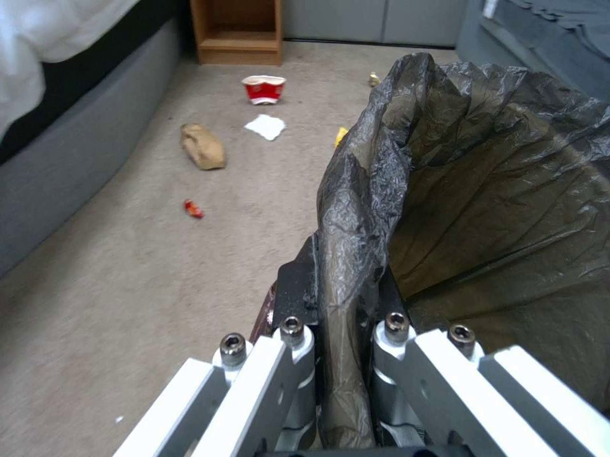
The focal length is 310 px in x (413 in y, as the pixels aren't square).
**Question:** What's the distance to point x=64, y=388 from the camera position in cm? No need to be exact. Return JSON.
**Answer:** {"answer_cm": 55}

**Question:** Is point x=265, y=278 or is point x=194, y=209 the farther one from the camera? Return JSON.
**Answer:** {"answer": "point x=194, y=209"}

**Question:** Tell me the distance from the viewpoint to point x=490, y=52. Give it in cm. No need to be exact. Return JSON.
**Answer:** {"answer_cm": 132}

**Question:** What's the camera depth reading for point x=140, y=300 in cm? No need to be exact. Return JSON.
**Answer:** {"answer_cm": 67}

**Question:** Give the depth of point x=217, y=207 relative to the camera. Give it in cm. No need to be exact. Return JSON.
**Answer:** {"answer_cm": 86}

